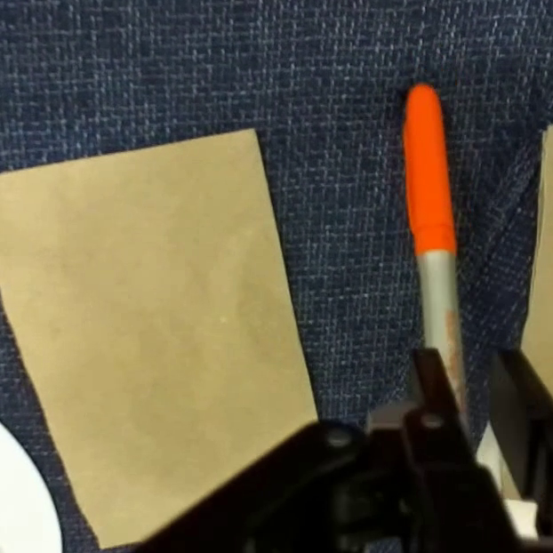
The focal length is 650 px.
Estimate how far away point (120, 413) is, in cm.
26.2
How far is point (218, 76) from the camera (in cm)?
22.1
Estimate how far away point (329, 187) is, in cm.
23.7
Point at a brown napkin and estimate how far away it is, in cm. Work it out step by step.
Position in the image: (130, 236)
Opposite edges: (26, 366), (290, 306)
Apparent size = √((290 - 26)² + (366 - 306)²) = 271 px
Real size ≈ 10.5 cm
Distance = focal length × real size / apparent size = 650 × 10.5 / 271 = 25.2 cm
